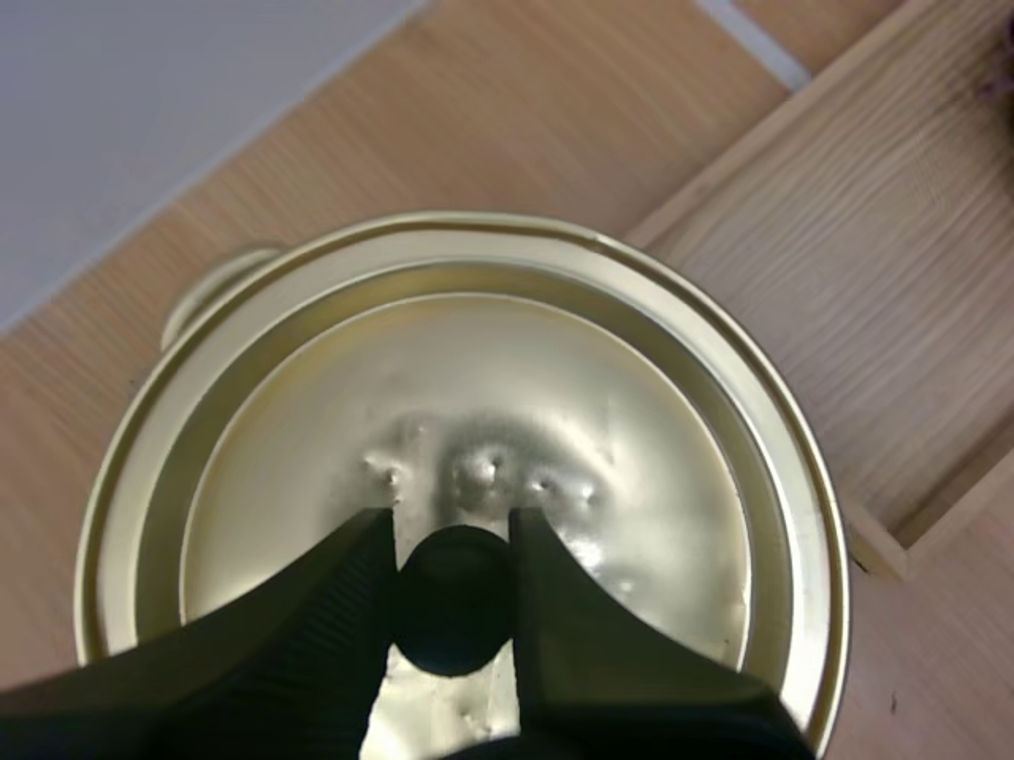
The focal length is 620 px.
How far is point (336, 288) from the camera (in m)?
0.14
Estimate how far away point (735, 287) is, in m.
0.25
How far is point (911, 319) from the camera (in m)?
0.25
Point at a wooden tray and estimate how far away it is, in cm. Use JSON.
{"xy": [850, 230], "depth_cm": 25.4}
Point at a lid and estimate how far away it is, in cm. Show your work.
Location: (441, 368)
Opposite edges: (125, 417), (834, 503)
Span in the image = √((834 − 125)² + (503 − 417)²) = 714 px
Actual span ≈ 15.8 cm
Distance from the camera = focal length × actual span / span in the image = 620 × 15.8 / 714 = 13.7 cm
